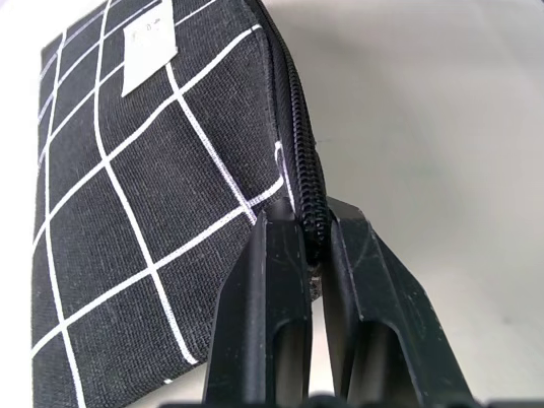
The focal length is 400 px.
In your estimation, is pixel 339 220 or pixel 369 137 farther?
pixel 369 137

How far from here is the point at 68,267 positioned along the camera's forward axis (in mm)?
151

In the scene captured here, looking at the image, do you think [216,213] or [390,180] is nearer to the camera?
[216,213]

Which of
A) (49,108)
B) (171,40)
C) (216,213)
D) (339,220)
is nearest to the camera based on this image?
(339,220)

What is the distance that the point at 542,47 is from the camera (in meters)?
0.244

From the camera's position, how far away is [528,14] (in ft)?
0.875

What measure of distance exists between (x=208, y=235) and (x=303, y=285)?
0.205 ft

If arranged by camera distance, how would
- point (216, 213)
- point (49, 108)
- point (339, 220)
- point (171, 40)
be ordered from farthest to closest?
point (49, 108), point (171, 40), point (216, 213), point (339, 220)

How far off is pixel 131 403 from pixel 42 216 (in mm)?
87

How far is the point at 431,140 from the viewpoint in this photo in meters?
0.194

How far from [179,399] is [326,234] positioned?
93mm

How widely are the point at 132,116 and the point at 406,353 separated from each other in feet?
0.447

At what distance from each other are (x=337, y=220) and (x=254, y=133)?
0.053m

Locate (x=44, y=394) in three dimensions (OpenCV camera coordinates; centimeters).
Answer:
(-7.7, 6.5, 13.7)

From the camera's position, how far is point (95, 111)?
0.173 metres

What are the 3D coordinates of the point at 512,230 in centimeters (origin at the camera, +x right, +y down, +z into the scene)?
(9.9, 1.1, 16.5)

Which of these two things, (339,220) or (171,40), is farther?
(171,40)

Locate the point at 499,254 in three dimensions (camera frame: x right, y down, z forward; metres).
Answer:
(0.090, 0.020, 0.158)

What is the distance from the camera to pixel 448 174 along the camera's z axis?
0.182 m

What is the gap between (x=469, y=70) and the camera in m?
0.228

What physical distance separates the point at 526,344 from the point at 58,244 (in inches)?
6.88

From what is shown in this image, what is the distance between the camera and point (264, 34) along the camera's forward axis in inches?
5.19

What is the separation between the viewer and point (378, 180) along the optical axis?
17.8 centimetres
